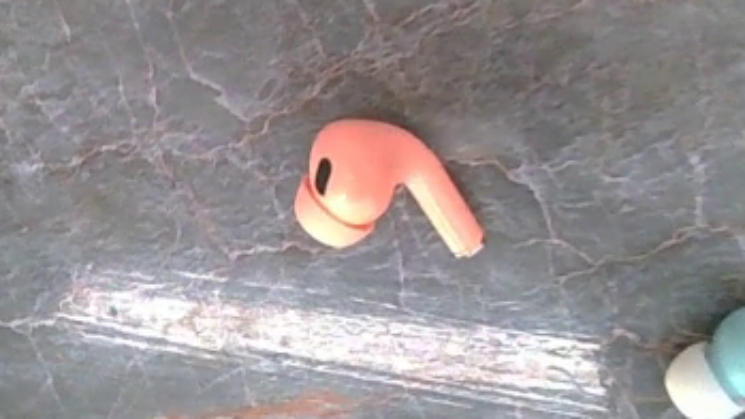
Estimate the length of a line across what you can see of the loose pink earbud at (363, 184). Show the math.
Real span ≈ 2.5 cm
Opposite edges: (301, 180), (459, 191)
Apparent span = sqrt((459 - 301)^2 + (191 - 180)^2) = 158 px
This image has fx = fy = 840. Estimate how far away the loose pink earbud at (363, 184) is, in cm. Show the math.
Distance = focal length * real span / apparent span = 840 * 2.5 / 158 = 13.3 cm
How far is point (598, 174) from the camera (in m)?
0.134
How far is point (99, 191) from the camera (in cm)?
14.8
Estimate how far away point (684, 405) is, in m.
0.134
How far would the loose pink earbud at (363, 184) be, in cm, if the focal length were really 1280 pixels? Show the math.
Distance = focal length * real span / apparent span = 1280 * 2.5 / 158 = 20.3 cm
